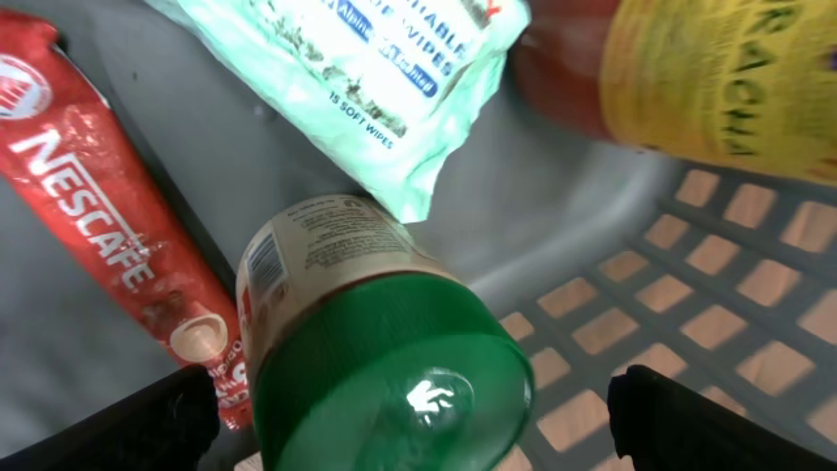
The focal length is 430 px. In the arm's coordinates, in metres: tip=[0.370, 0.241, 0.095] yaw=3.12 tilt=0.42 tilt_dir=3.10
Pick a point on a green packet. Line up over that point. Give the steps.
Green packet: pixel (375, 71)
Going straight down, the gripper lands at: (415, 386)
Gap right in the picture ≈ 0.007 m, ignoring height (the point only appears left of the landing spot because of the viewpoint)
Gap up in the picture ≈ 0.062 m
Picture right, in the arm's axes = (cos(yaw), sin(yaw)) = (cos(3.12), sin(3.12)) = (-1.000, 0.022)
Picture up, in the arm's axes = (-sin(yaw), cos(yaw)) = (-0.022, -1.000)
Move = gap right · picture right + gap up · picture up = 0.007 · (-1.000, 0.022) + 0.062 · (-0.022, -1.000) = (-0.008, -0.062) m
Goal = tip + move = (0.370, 0.241) + (-0.008, -0.062) = (0.362, 0.179) m
Distance to move = √((-0.008)² + (-0.062)²) = 0.063 m
Lined up to begin with (within 0.02 m)? 0.063 ≥ 0.02, so no
